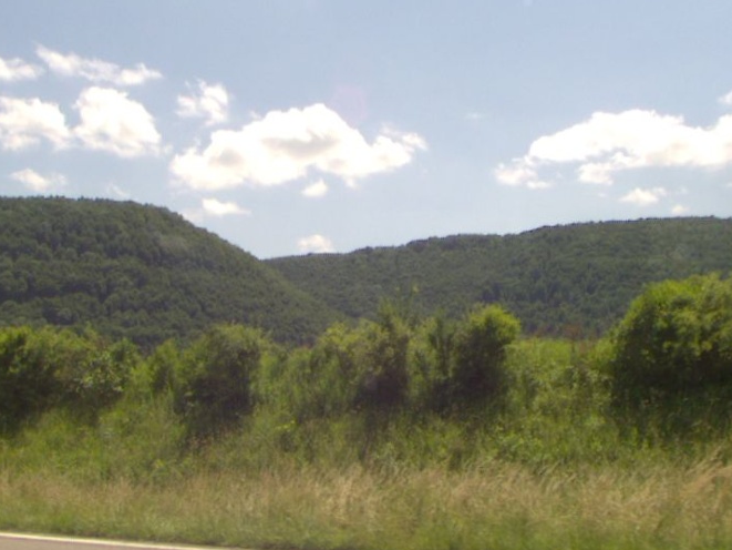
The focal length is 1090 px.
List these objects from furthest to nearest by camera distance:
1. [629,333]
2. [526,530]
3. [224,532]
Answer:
[629,333] > [224,532] > [526,530]

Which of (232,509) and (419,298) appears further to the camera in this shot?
(419,298)

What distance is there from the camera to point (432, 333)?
31.1 m

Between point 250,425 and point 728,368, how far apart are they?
13293 mm

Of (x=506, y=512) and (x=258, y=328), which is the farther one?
(x=258, y=328)

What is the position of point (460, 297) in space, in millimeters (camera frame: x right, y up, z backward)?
(2594, -654, -31019)

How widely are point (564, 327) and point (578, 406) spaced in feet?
9.64

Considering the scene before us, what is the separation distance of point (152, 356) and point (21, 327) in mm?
5229

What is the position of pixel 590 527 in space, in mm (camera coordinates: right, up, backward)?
(2497, -2700, -12125)

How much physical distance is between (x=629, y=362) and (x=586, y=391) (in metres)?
1.31

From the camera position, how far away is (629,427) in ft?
87.8

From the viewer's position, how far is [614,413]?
27.8 meters

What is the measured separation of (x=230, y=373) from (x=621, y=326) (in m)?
11.8

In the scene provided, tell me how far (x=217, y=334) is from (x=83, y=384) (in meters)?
7.16

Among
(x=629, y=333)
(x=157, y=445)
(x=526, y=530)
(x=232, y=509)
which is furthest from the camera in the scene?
(x=157, y=445)

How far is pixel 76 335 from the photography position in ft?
127

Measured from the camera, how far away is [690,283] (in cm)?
2906

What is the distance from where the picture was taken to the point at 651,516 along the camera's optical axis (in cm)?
1301

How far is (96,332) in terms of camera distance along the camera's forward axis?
38660 millimetres

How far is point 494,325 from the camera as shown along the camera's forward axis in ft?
98.6

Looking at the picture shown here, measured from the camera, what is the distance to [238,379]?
111ft

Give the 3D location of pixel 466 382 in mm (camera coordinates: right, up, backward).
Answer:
(2797, -2910, -30786)

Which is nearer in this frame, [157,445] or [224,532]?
[224,532]
